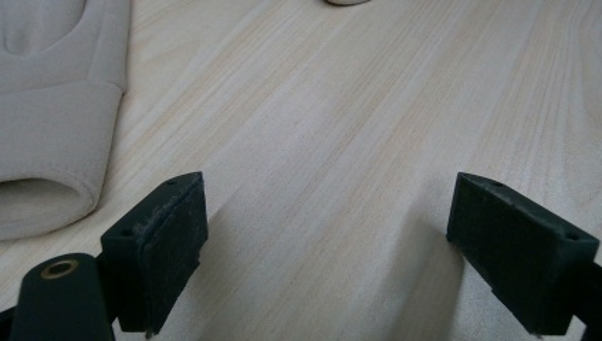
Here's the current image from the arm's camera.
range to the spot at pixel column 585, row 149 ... 122 mm.
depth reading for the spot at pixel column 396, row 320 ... 94 mm.
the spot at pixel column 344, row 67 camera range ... 142 mm.
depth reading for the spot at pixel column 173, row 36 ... 151 mm.
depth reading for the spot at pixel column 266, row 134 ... 125 mm.
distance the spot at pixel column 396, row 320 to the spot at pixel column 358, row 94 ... 89 mm.
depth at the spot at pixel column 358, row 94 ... 135 mm.
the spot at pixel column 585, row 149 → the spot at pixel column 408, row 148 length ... 71 mm.
